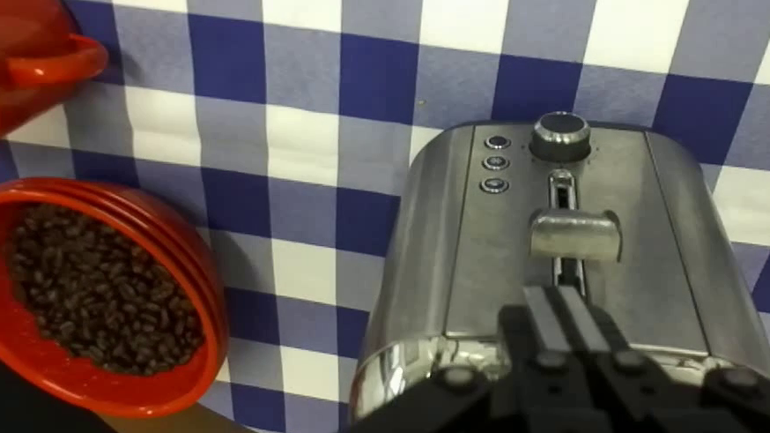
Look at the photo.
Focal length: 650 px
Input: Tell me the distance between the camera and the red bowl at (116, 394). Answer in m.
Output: 0.413
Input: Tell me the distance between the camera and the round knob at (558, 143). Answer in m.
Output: 0.279
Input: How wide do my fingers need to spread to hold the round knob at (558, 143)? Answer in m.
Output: 0.024
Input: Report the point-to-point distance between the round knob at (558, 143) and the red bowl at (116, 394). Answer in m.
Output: 0.319
